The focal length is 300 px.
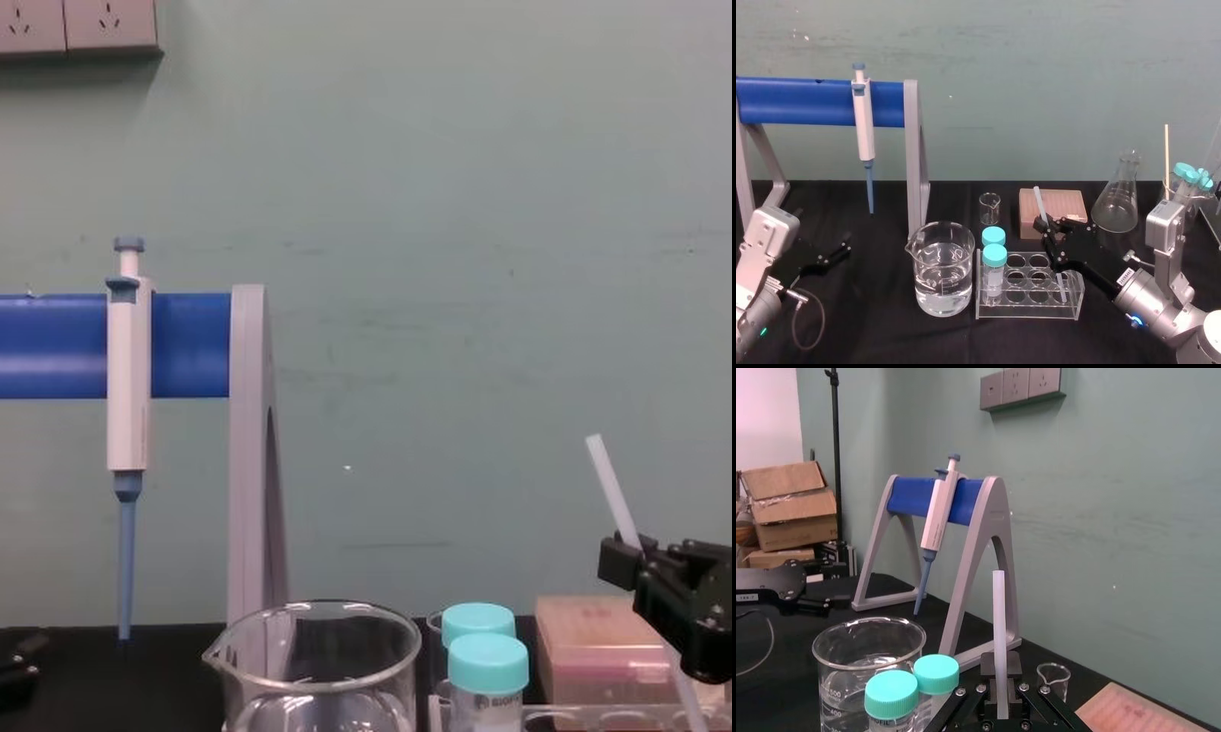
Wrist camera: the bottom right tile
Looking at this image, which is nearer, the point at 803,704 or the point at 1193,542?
the point at 803,704

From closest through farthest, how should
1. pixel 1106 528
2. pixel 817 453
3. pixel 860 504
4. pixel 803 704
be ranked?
pixel 803 704 → pixel 1106 528 → pixel 860 504 → pixel 817 453

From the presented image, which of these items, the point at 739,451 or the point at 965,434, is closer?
the point at 965,434

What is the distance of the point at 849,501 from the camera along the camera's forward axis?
1.684m

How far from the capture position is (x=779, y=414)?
7.099ft

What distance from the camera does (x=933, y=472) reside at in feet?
3.562

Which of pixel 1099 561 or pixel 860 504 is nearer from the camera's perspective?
pixel 1099 561

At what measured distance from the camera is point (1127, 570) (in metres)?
0.639

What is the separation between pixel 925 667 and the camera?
0.710 feet

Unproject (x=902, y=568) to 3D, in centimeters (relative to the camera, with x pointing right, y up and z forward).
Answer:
(-35.9, -6.2, 135.2)

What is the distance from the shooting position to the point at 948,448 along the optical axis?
1015 mm

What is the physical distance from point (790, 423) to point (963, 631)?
2.449 metres

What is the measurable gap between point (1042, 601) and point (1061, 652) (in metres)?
0.140

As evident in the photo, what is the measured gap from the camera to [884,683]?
196 millimetres

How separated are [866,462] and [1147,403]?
1.281 meters

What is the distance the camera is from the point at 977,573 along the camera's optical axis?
98.0 cm

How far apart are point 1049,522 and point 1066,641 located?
1.011 ft

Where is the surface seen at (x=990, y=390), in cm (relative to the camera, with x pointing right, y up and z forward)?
(2.4, 45.1, 81.2)

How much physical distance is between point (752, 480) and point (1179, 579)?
1871 mm

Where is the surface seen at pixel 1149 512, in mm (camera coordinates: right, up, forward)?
(338, 85, 597)

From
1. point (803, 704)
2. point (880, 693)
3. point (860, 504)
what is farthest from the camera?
point (860, 504)

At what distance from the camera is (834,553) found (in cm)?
160.8

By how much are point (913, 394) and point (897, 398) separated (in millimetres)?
119
